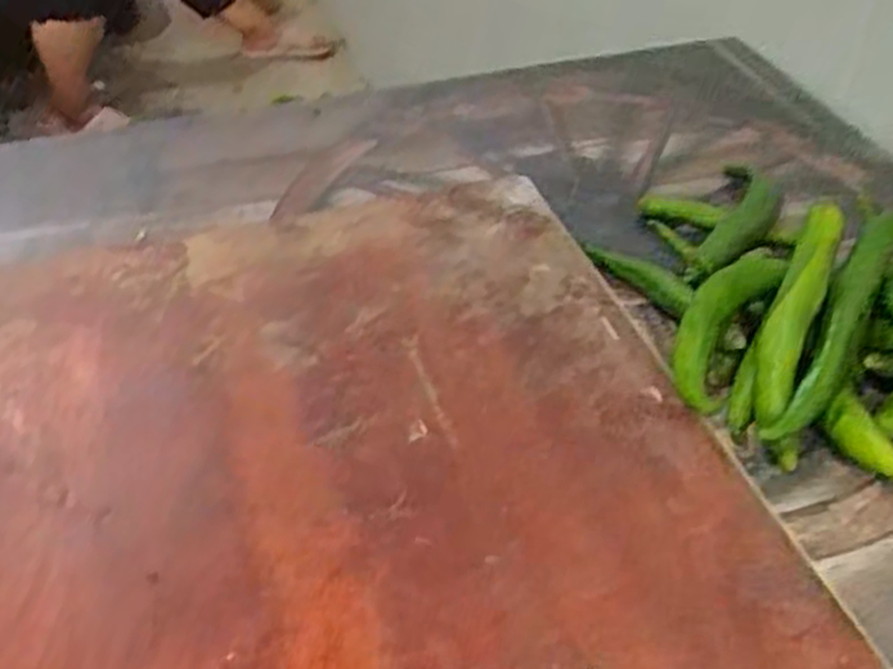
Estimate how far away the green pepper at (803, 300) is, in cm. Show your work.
Edges: (832, 203), (755, 423)
True size ~ 12.6 cm
Size in the image = sqrt((832 - 755)**2 + (423 - 203)**2) = 233 px
Focal length ~ 950 px
Depth = focal length * true size / size in the image = 950 * 12.6 / 233 = 51.4 cm
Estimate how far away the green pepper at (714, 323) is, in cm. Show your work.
Edges: (761, 252), (685, 402)
True size ~ 9.5 cm
Size in the image = sqrt((761 - 685)**2 + (402 - 252)**2) = 168 px
Depth = focal length * true size / size in the image = 950 * 9.5 / 168 = 53.7 cm
